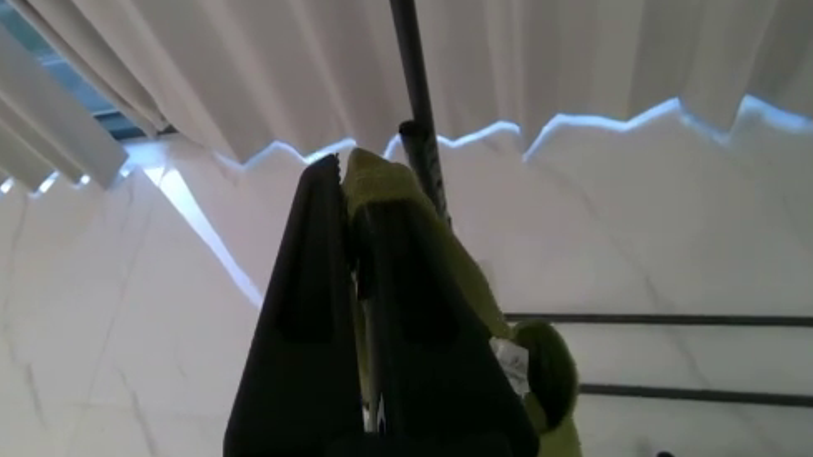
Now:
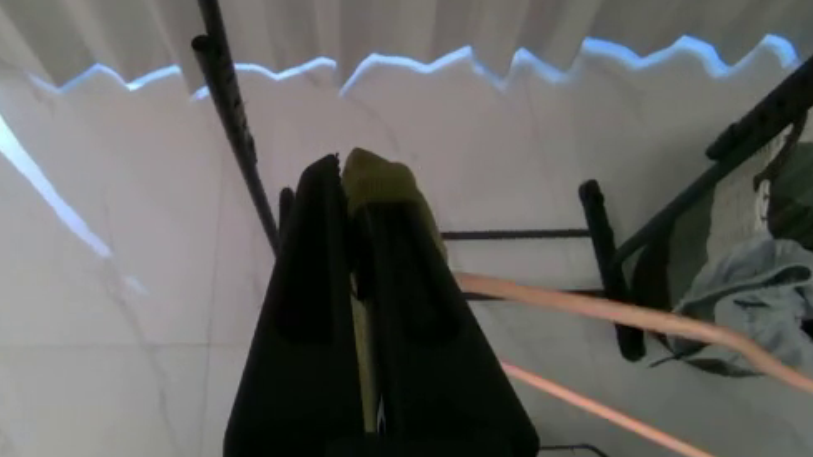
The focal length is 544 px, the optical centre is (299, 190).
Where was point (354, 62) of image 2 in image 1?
[539, 124]
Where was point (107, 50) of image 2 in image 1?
[285, 127]
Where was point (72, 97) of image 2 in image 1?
[254, 173]
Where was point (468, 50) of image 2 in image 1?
[674, 103]
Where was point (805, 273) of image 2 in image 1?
out of view
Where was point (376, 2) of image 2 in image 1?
[563, 61]
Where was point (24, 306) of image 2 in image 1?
[213, 374]
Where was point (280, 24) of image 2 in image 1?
[456, 91]
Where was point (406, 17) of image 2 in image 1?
[598, 73]
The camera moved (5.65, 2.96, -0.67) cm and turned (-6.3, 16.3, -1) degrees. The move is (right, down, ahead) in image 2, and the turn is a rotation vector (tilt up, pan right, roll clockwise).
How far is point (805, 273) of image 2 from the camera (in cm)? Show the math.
Match in image 1: out of view, so can't triangulate
Depth by eye ~ 67.4 cm
